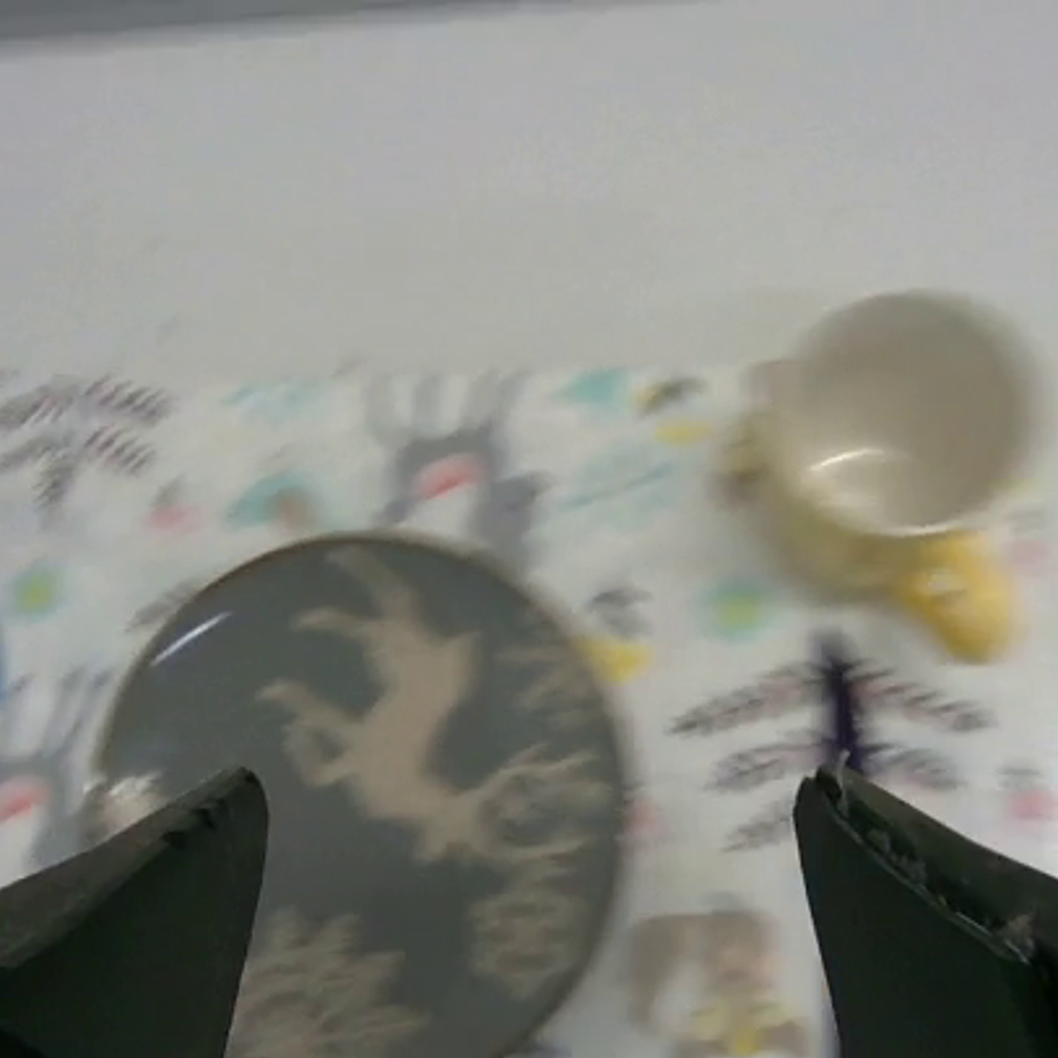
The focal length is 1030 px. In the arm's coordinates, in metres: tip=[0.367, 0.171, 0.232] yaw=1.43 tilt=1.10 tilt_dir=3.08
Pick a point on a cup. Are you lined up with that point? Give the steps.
Cup: at (885, 440)
Where the gripper would land, going straight down: (636, 850)
Gap right in the image ~ 0.098 m
Gap up in the image ~ 0.146 m
Image right, in the arm's axes = (cos(yaw), sin(yaw)) = (cos(1.43), sin(1.43)) = (0.140, 0.990)
Image up, in the arm's axes = (-sin(yaw), cos(yaw)) = (-0.990, 0.140)
Move = gap right * image right + gap up * image up = 0.098 * (0.140, 0.990) + 0.146 * (-0.990, 0.140) = (-0.131, 0.117) m
New position = tip + move = (0.367, 0.171) + (-0.131, 0.117) = (0.236, 0.288) m
Distance to move = sqrt((-0.131)**2 + 0.117**2) = 0.176 m
Lined up (within 0.02 m)? 0.176 >= 0.02, so no
